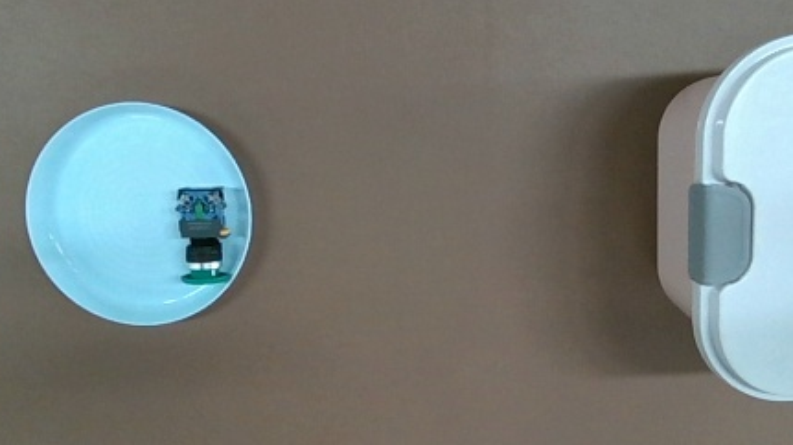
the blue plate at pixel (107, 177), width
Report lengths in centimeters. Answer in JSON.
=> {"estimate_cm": 18.5}
